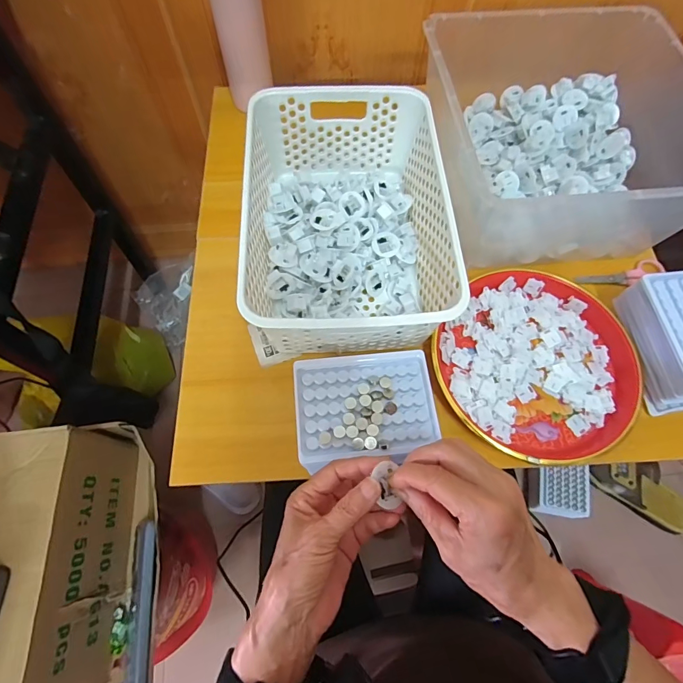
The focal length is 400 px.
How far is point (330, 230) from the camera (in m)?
0.400
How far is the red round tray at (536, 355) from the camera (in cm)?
44.3
